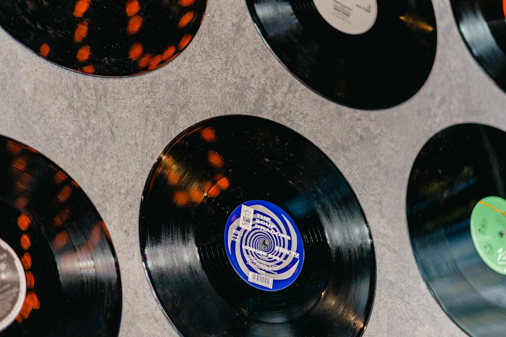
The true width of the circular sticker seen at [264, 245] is 98 millimeters.
